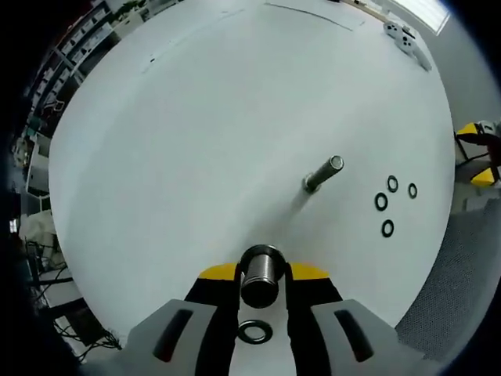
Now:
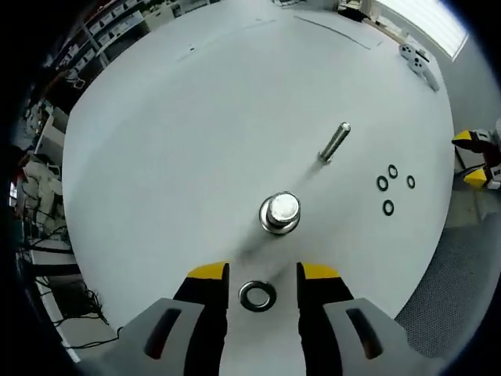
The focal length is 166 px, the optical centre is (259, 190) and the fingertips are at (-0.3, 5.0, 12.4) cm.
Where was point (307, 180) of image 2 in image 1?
[295, 209]
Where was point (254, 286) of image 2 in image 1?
[250, 324]
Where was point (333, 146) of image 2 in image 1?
[320, 179]
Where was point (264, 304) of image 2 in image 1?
[261, 338]
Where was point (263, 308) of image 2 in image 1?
[261, 341]
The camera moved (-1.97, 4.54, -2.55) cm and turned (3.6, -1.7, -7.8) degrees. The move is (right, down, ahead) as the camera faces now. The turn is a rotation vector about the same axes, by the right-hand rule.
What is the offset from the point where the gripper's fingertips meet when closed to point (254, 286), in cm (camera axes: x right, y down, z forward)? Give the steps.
In image 1: (250, 324)
Lens distortion: too large to triangulate
Depth ≈ 14.2 cm
Right of the camera ≈ -0.5 cm
Down from the camera ≈ 9.2 cm
From the fingertips = (right, down, depth) − fingertips = (-0.5, 9.2, 14.2) − (-0.3, 5.0, 12.4) = (-0.2, 4.2, 1.8) cm
Between the fingers? no
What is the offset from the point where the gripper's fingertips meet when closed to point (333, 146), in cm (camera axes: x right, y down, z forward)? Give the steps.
In image 1: (320, 179)
Lens distortion: too large to triangulate
Depth ≈ 13.7 cm
Right of the camera ≈ 6.7 cm
Down from the camera ≈ -4.0 cm
From the fingertips = (right, down, depth) − fingertips = (6.7, -4.0, 13.7) − (-0.3, 5.0, 12.4) = (7.0, -9.0, 1.3) cm
Between the fingers? no
